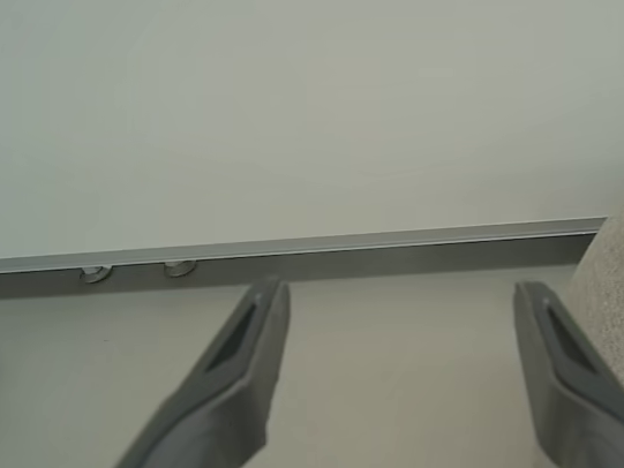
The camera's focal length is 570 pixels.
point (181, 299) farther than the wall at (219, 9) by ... 222 mm.
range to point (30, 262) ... 647 mm.
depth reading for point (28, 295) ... 721 mm.
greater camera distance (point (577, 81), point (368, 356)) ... Point (368, 356).
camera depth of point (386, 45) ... 441 mm.
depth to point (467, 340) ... 531 mm.
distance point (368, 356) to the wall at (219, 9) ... 331 mm.
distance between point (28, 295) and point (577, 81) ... 655 mm.
